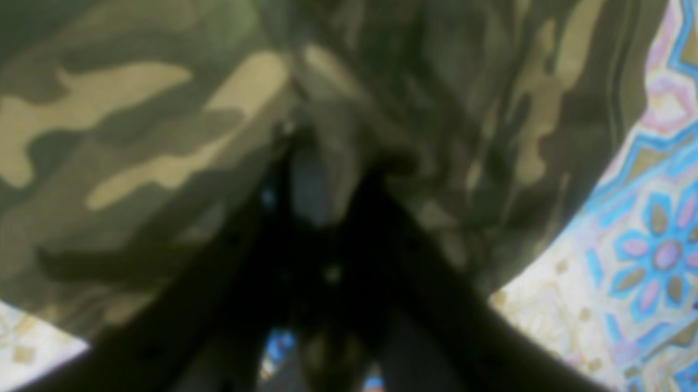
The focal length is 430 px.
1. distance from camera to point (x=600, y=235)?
About 21.0 cm.
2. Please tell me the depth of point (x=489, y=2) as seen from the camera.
About 16.3 cm.
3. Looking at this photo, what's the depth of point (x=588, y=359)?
About 23.2 cm.
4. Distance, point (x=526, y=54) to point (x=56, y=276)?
About 18.4 cm.
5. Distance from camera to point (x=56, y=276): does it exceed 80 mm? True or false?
True.
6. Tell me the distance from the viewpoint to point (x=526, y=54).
About 17.4 cm.
